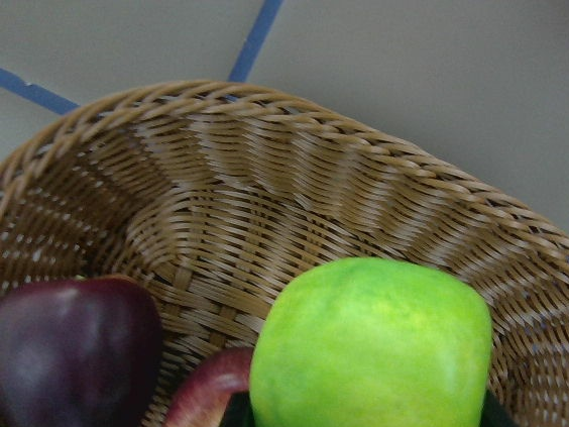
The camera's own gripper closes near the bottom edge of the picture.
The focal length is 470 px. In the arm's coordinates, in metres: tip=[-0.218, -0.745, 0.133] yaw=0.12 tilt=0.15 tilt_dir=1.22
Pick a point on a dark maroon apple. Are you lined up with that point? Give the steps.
Dark maroon apple: pixel (82, 338)
Spot straight below the gripper: (360, 414)
Gap right in the picture ~ -0.112 m
Gap up in the picture ~ 0.022 m
Picture right, in the arm's axes = (cos(yaw), sin(yaw)) = (cos(0.12), sin(0.12)) = (0.993, 0.120)
Picture up, in the arm's axes = (-sin(yaw), cos(yaw)) = (-0.120, 0.993)
Move = gap right * picture right + gap up * picture up = -0.112 * (0.993, 0.120) + 0.022 * (-0.120, 0.993) = (-0.114, 0.008) m
New position = tip + move = (-0.218, -0.745) + (-0.114, 0.008) = (-0.332, -0.737) m
Length of the move = sqrt((-0.114)**2 + 0.008**2) = 0.114 m
Lined up (within 0.02 m)? 0.114 >= 0.02, so no
